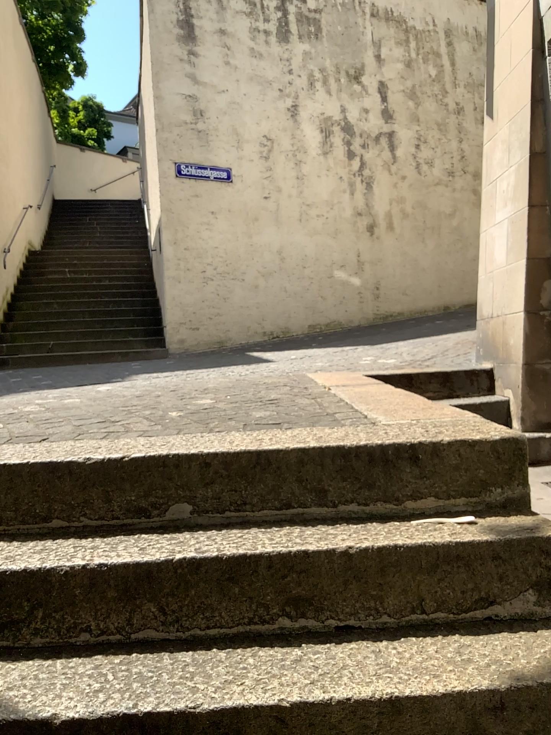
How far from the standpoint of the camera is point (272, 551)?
1.38 metres

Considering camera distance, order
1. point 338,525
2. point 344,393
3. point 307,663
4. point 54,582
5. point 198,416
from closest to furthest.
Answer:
point 307,663 → point 54,582 → point 338,525 → point 198,416 → point 344,393

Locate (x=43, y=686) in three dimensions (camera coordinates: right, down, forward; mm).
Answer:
(-451, 620, 1193)

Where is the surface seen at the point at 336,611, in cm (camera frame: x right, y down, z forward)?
(13, 55, 138)

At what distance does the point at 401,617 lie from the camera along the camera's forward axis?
4.53ft

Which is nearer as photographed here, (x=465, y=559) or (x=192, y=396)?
(x=465, y=559)

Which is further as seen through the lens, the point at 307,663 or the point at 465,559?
the point at 465,559

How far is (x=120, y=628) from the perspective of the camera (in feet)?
4.46

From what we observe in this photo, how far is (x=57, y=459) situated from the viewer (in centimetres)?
161

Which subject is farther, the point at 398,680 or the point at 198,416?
the point at 198,416

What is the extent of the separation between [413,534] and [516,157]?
291cm

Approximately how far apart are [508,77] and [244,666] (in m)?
3.59

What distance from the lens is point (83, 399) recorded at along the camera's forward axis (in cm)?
267

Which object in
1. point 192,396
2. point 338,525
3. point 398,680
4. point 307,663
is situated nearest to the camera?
point 398,680

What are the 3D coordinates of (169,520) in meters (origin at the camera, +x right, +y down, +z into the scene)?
(-0.28, 0.41, 1.62)

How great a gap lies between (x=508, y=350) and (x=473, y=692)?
2866 mm

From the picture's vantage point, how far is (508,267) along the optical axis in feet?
12.3

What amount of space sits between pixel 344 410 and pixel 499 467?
2.13ft

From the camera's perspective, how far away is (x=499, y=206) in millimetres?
3762

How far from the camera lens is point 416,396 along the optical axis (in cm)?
227

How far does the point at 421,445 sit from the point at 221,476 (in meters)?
0.53

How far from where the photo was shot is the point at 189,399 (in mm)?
2607

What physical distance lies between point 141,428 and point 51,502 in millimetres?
460
